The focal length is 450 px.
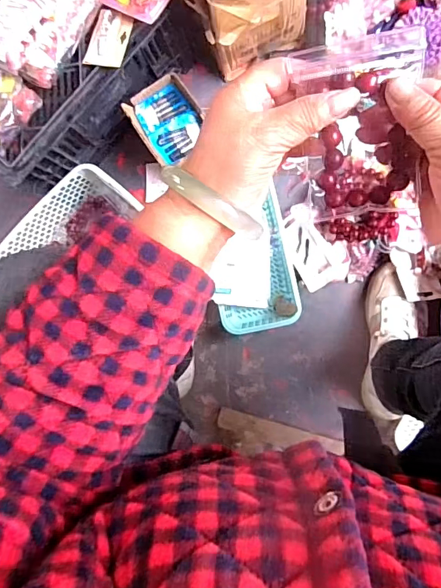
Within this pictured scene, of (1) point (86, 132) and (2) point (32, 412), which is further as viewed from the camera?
(1) point (86, 132)

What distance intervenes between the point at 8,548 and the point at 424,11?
2.901ft

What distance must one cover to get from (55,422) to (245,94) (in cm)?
21.7

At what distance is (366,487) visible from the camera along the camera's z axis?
0.268m

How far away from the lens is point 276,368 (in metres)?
0.772

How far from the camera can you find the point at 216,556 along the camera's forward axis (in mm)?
206

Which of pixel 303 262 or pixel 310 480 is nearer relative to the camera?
pixel 310 480

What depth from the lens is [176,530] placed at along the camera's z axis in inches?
8.87

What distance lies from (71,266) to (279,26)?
57.7 cm

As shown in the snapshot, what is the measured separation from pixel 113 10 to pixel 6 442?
1.931 feet

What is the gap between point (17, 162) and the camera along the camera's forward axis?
24.58 inches

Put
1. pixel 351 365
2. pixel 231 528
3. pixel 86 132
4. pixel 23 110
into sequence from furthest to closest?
pixel 351 365 > pixel 86 132 > pixel 23 110 > pixel 231 528

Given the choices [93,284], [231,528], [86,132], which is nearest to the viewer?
[231,528]

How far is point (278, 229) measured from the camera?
2.410ft

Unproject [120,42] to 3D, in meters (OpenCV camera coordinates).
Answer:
(-0.143, -0.361, 0.600)

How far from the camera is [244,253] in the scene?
0.709 meters

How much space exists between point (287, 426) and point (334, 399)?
92 millimetres

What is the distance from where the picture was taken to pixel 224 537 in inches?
8.60

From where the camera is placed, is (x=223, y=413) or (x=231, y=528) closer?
(x=231, y=528)

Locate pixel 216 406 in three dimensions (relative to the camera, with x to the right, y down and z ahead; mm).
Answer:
(-6, 183, 783)

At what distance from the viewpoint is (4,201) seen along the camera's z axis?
2.661 feet

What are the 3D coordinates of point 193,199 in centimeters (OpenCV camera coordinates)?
(-1.6, -5.6, 25.6)

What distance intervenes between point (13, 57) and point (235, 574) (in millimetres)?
606
